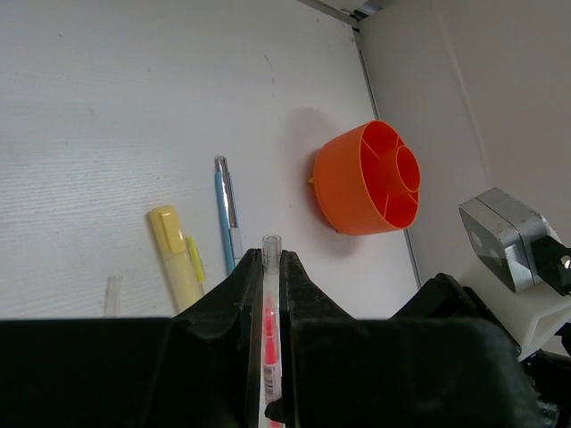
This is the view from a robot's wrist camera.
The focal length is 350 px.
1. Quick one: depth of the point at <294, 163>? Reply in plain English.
I'd say 47.5cm.
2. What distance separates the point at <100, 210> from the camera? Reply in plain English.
29.0cm.
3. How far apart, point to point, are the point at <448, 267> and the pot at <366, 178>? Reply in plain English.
approx 34.8cm
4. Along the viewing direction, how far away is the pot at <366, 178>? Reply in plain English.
Somewhere near 45.5cm.
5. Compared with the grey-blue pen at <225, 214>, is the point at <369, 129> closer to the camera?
no
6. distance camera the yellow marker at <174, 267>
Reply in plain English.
Roughly 31.7cm.
